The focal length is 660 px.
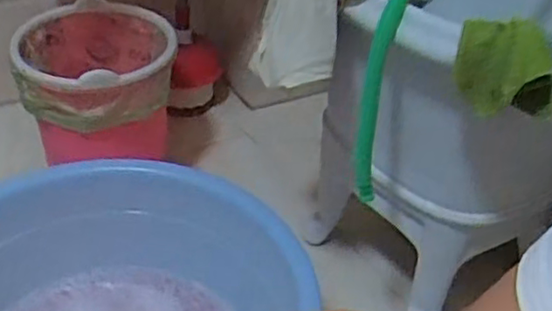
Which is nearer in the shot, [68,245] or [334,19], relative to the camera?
[334,19]

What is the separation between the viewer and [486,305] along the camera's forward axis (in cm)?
33.0

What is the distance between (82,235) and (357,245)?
43.0 cm

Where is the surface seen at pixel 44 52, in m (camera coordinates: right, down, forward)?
(-0.402, -0.179, 1.145)

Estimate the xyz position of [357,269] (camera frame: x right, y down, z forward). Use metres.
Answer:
(0.132, 0.184, 1.066)

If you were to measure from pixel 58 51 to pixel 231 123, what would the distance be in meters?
0.44

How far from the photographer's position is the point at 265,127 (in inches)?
58.77

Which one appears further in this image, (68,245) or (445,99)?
(68,245)

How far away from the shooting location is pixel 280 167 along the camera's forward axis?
50.96 inches

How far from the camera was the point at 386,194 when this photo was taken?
0.88 metres

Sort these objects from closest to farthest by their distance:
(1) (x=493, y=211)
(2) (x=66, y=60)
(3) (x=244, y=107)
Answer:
1. (1) (x=493, y=211)
2. (2) (x=66, y=60)
3. (3) (x=244, y=107)

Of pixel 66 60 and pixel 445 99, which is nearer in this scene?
pixel 445 99

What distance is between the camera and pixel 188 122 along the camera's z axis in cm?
144.5

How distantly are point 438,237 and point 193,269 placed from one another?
1.130ft

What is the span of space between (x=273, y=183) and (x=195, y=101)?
0.858 ft

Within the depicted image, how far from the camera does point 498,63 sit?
0.65m

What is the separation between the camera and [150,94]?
102.5 cm

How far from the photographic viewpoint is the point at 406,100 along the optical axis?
727 millimetres

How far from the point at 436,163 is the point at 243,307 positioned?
0.34 metres

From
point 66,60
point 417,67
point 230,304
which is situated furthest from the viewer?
point 66,60

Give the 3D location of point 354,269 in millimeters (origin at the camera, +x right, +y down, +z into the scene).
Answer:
(126, 184, 1067)

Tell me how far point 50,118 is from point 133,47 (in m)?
0.25

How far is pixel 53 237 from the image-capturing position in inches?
36.51
